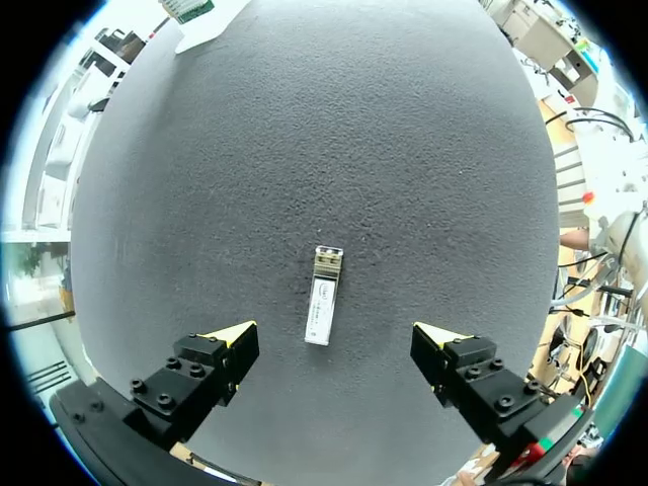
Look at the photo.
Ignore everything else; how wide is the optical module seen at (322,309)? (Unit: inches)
0.6 inches
